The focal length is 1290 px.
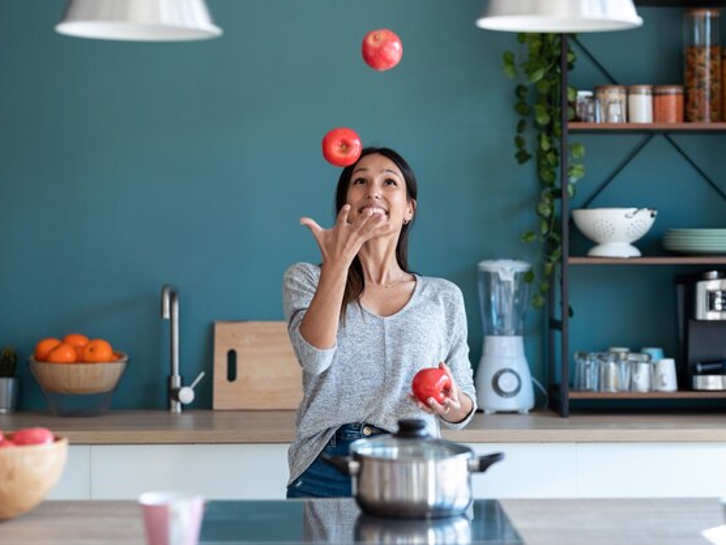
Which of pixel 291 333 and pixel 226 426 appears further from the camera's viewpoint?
pixel 226 426

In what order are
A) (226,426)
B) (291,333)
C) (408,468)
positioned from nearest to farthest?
1. (408,468)
2. (291,333)
3. (226,426)

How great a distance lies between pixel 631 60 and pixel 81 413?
7.08 ft

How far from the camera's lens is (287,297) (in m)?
2.89

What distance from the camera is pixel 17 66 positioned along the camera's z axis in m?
4.33

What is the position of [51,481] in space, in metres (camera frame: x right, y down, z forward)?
(-0.54, 0.36, 2.22)

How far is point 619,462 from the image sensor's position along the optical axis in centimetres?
383

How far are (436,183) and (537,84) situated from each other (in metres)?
0.47

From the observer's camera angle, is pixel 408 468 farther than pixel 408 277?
No

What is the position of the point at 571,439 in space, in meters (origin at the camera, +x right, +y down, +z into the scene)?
(0.62, 0.50, 3.81)

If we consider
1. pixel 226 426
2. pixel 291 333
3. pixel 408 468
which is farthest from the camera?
pixel 226 426

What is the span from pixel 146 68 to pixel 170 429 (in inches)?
49.7

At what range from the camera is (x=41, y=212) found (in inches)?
171

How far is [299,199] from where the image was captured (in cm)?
435

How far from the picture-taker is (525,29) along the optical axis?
7.42 ft

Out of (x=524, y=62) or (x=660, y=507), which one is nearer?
(x=660, y=507)

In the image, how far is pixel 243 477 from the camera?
3.80 metres

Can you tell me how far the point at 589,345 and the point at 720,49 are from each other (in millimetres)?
1076

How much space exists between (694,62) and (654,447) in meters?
1.27

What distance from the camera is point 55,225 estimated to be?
4346 millimetres

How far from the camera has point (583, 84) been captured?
4.34 m

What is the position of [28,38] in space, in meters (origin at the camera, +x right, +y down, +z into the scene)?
(-1.12, -0.78, 4.33)

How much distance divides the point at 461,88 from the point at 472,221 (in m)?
0.45
